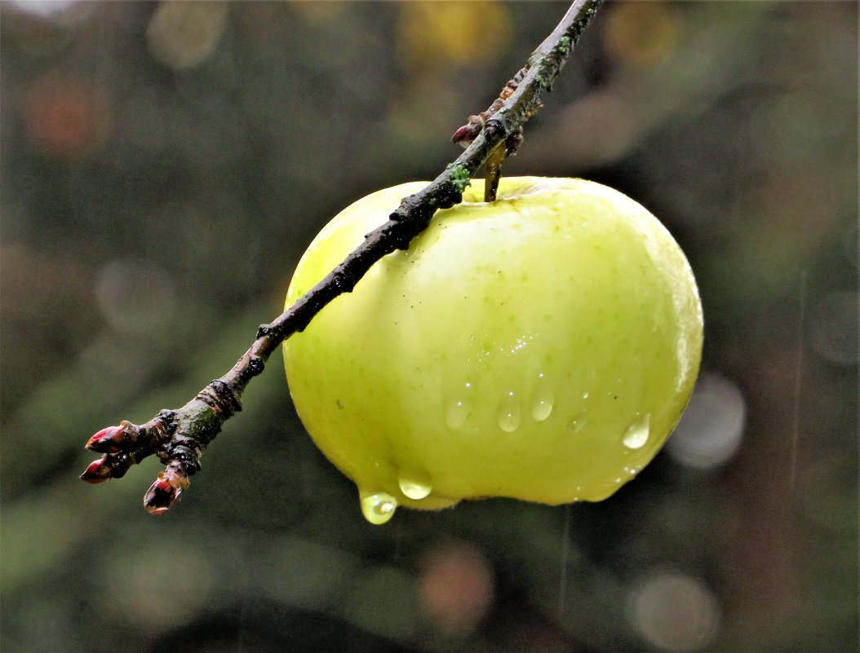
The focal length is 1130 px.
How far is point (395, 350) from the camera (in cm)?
19.5
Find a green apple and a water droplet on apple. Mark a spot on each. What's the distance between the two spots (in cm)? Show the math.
Green apple: at (497, 349), depth ≈ 19.3 cm
Water droplet on apple: at (458, 409), depth ≈ 19.5 cm
Difference in the image plane ≈ 1.2 cm
Depth difference = 19.5 - 19.3 = 0.2 cm
Distance = √(difference in the image plane² + depth difference²) = √(1.2² + 0.2²) = 1.2 cm
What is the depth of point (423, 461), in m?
0.20
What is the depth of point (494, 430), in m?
0.20
